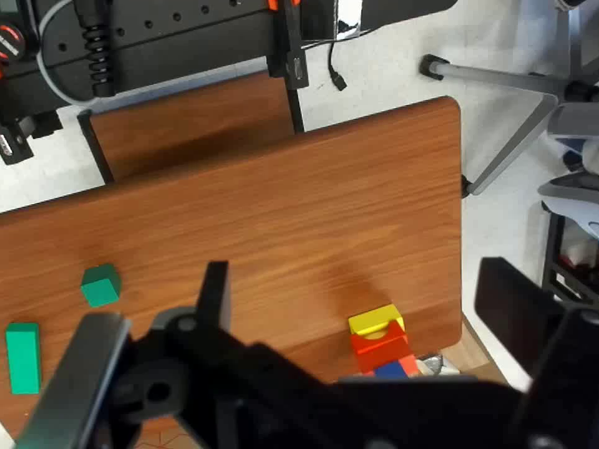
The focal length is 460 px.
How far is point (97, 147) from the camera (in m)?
1.07
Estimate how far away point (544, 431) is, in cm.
7.1
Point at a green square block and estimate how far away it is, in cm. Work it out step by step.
Position in the image: (102, 278)
Edge pixels: (95, 267), (107, 304)
Apparent size = √((107 - 95)² + (304 - 267)²) = 39 px
True size ≈ 4.0 cm
Depth = focal length · true size / apparent size = 460 · 4.0 / 39 = 47.2 cm
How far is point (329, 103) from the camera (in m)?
1.25
